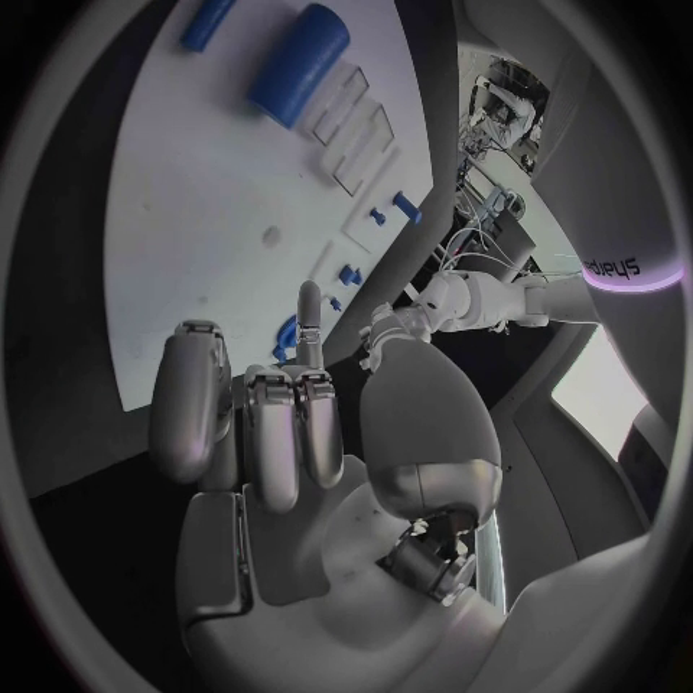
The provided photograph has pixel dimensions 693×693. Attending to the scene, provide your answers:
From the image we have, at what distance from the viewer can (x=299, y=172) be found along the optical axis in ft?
0.442

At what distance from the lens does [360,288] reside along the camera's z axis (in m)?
0.389

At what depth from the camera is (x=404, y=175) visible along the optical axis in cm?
22.0

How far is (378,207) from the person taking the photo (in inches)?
9.18

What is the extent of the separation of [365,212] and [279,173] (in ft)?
0.430

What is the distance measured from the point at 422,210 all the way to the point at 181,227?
1.347 feet

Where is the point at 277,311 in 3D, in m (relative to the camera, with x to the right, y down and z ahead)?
(-0.081, -0.036, 0.242)

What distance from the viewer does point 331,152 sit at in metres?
0.127

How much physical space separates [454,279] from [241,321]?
0.413 m

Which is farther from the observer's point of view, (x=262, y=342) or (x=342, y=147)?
(x=262, y=342)

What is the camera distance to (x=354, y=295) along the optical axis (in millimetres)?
389

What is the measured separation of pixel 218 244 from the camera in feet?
0.379

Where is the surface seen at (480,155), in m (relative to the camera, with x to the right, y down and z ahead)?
(1.896, -2.082, 1.758)

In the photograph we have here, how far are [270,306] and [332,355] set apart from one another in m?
0.372

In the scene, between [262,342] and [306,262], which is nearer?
[306,262]

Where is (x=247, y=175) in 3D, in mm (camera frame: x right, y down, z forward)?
(-64, -94, 105)

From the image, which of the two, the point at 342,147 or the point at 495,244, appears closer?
the point at 342,147

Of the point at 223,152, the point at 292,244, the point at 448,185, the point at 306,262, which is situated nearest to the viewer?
the point at 223,152

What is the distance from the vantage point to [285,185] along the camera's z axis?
13.2 cm

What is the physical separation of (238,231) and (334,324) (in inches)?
12.13

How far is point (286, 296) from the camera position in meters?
0.236

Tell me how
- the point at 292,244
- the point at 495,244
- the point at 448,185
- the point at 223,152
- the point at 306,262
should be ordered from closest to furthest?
the point at 223,152 < the point at 292,244 < the point at 306,262 < the point at 448,185 < the point at 495,244

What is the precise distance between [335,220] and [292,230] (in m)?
0.062
